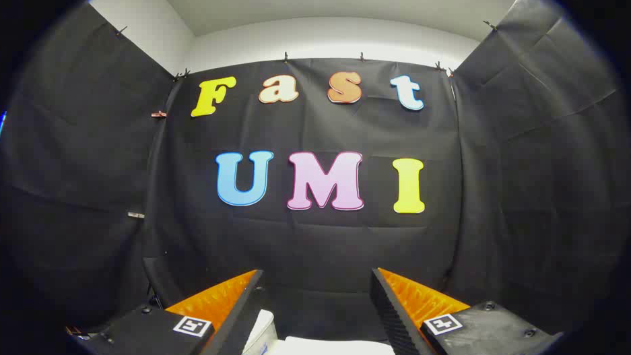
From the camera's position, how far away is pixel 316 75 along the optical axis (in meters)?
1.28

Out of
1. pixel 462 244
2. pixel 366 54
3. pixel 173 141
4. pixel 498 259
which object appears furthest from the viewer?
pixel 366 54

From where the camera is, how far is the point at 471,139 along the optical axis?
1.02m

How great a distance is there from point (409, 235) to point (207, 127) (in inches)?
50.49

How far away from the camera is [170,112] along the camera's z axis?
123.5 centimetres

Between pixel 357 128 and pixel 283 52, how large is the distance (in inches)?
40.17

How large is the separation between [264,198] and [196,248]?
49.2cm

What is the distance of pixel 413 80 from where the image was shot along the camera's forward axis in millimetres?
1269

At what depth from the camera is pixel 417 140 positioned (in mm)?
1103

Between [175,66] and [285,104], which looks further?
[175,66]

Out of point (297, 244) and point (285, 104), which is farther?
point (285, 104)

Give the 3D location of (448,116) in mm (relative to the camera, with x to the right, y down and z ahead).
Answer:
(833, -445, 1161)

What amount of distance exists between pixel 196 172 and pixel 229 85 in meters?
0.69

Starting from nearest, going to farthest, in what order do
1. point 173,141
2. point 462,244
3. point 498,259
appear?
point 498,259, point 462,244, point 173,141

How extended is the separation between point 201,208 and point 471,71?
190.5 centimetres

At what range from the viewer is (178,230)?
101.3cm

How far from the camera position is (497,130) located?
817 millimetres

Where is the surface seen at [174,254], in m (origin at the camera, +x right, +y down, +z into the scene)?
(-0.795, 0.483, 0.982)

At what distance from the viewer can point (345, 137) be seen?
1106mm

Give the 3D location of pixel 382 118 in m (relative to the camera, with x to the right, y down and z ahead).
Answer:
(0.369, -0.376, 1.152)

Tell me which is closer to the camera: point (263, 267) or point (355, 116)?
point (263, 267)

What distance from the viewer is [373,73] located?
128.8 cm

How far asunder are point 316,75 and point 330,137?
546 mm
